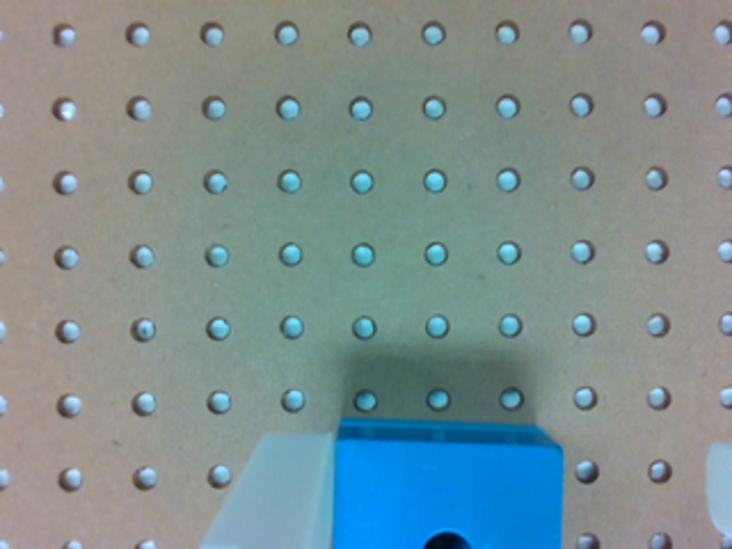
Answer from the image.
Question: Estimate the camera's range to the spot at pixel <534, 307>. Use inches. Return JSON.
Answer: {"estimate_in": 9.5}

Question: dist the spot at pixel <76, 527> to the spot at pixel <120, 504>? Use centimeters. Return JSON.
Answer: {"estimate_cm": 1.7}

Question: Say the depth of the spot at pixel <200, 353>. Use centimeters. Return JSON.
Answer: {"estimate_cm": 24.1}

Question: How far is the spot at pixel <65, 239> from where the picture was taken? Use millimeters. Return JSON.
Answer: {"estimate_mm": 240}

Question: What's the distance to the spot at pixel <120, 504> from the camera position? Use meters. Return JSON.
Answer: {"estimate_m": 0.241}

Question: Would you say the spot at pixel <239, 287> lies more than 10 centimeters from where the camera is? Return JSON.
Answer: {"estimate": true}

